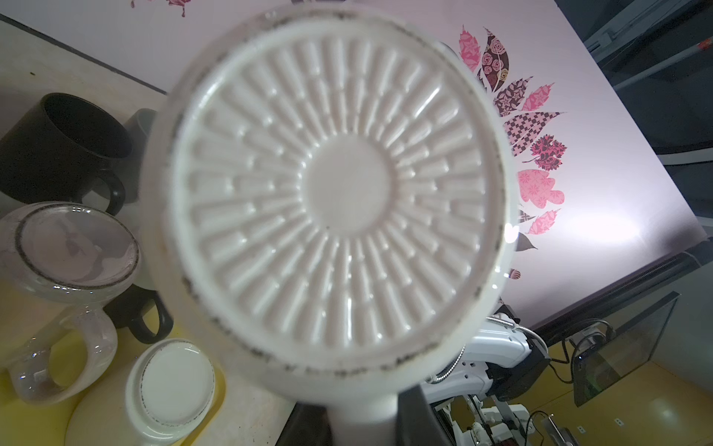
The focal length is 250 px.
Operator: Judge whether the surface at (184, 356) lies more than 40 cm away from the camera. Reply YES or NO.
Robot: NO.
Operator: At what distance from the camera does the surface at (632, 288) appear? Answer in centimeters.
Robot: 62.4 cm.
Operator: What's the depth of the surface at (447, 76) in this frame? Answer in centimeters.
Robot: 6.3 cm.
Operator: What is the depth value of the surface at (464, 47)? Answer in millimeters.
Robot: 674 mm.
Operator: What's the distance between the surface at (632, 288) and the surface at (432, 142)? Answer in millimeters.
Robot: 890 mm.
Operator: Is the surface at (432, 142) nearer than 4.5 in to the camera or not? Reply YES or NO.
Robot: YES.
